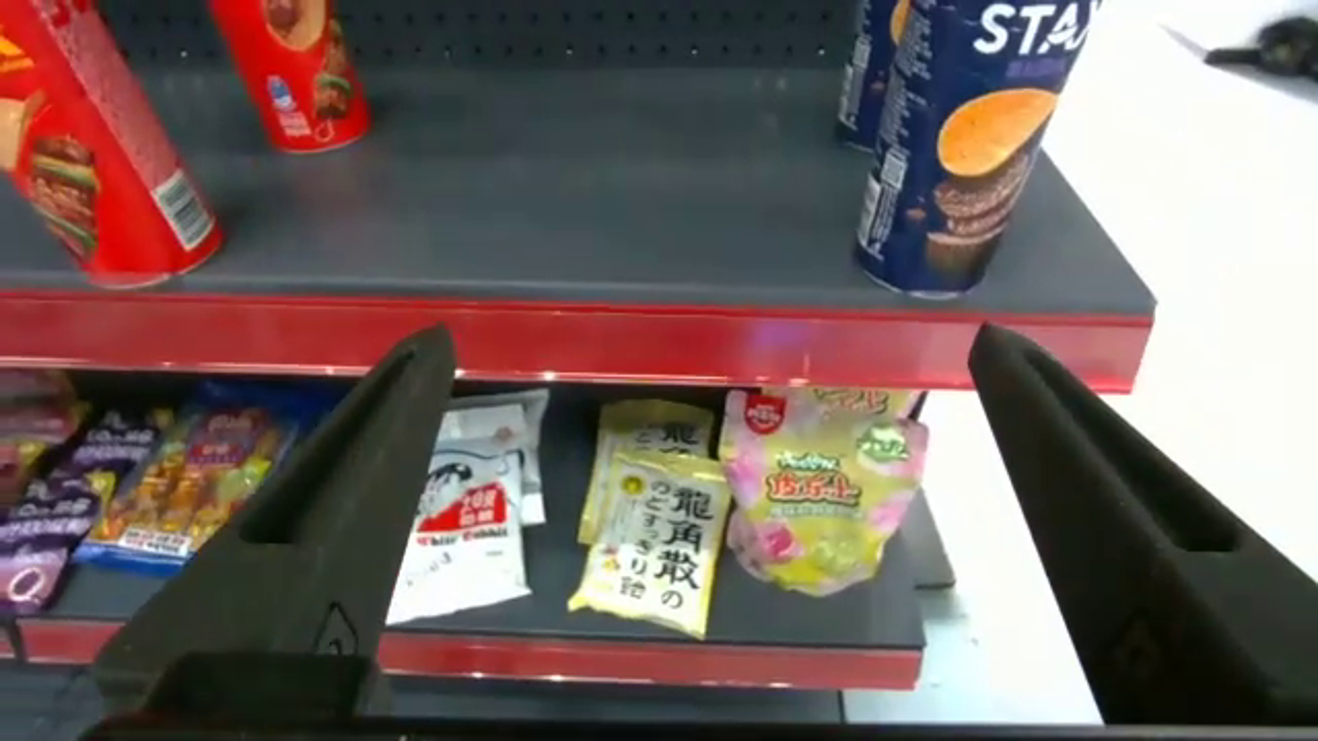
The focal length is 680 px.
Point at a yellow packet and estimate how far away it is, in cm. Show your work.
Position in the image: (647, 579)
Endpoints: (604, 527), (717, 552)
Span in pixels = √((717 - 604)² + (552 - 527)²) = 116 px
Actual span ≈ 11.9 cm
Distance from the camera = focal length × actual span / span in pixels = 680 × 11.9 / 116 = 69.8 cm
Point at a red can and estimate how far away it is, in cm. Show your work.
Position in the image: (281, 31)
Endpoints: (248, 86), (345, 42)
Span in pixels = √((345 - 248)² + (86 - 42)²) = 107 px
Actual span ≈ 6.6 cm
Distance from the camera = focal length × actual span / span in pixels = 680 × 6.6 / 107 = 41.9 cm
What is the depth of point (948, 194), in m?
0.283
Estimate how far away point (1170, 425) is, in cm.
158.7
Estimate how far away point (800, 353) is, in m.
0.329
